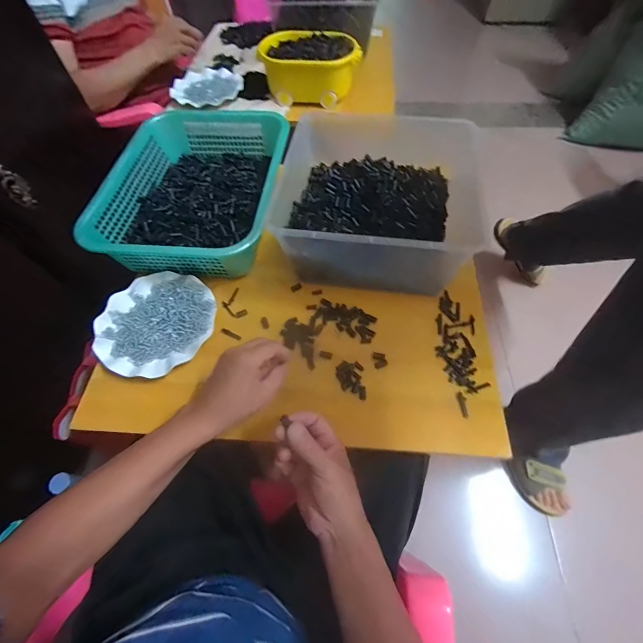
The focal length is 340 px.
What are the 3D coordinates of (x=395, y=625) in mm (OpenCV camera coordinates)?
(69, 283, 312)

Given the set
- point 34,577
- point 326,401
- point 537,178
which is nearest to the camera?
point 34,577

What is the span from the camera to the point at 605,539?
105.5 centimetres

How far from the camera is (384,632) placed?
0.31 m

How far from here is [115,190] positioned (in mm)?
583

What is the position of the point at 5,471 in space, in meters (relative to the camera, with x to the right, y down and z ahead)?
(-0.641, 0.303, 0.680)

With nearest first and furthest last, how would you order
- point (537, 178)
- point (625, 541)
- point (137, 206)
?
point (137, 206), point (625, 541), point (537, 178)

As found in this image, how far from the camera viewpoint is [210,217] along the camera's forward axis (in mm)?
579

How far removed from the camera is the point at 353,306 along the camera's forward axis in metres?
0.54

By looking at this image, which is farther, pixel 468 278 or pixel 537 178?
pixel 537 178

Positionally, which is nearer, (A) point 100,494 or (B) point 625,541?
(A) point 100,494

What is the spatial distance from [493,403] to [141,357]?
50.5 cm

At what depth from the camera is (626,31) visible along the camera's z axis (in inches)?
57.21

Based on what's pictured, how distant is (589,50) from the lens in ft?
5.24

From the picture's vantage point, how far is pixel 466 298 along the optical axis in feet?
1.80

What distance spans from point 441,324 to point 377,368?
12.6cm

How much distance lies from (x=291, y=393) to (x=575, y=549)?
127.6 centimetres

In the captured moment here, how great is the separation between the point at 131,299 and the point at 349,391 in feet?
1.26

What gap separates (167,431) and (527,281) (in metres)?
1.26

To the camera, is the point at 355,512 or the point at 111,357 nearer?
the point at 355,512

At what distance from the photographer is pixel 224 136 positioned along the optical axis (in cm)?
73.0

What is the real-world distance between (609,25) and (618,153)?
60.6 centimetres

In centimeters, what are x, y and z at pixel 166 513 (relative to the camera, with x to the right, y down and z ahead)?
(-21.6, 26.8, 46.8)
